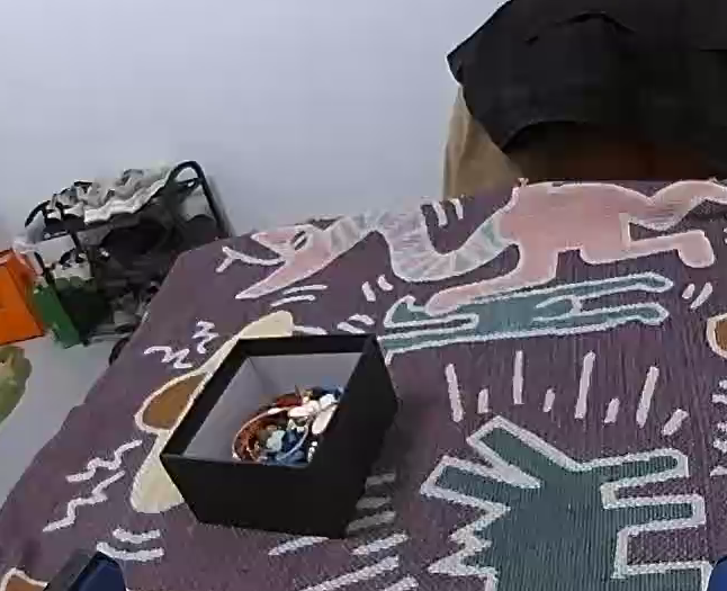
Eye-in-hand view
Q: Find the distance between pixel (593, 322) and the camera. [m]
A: 0.48 m
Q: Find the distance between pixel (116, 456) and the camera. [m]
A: 0.50 m
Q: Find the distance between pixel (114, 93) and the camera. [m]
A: 2.04 m
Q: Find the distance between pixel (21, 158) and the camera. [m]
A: 2.25 m
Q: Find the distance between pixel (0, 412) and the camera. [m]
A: 2.14 m
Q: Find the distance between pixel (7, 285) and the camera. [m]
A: 2.44 m
